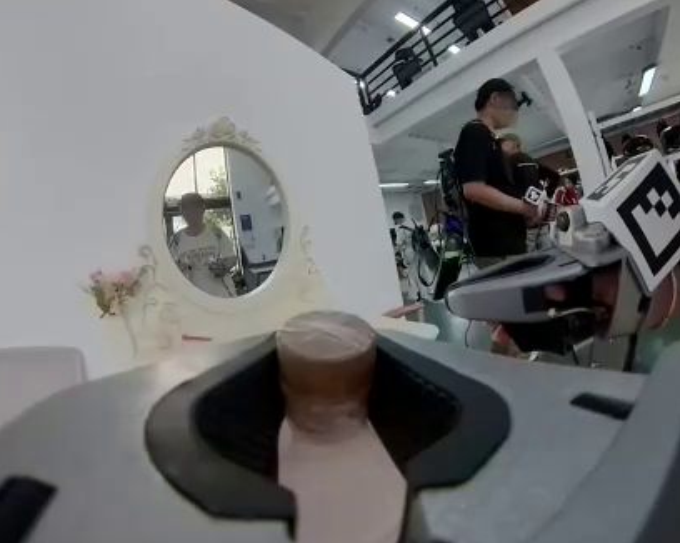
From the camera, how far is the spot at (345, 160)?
It's roughly 1.161 m from the lens.
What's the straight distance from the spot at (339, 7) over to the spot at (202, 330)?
About 4.923 m, straight-line.
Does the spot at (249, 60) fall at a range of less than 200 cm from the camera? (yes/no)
yes
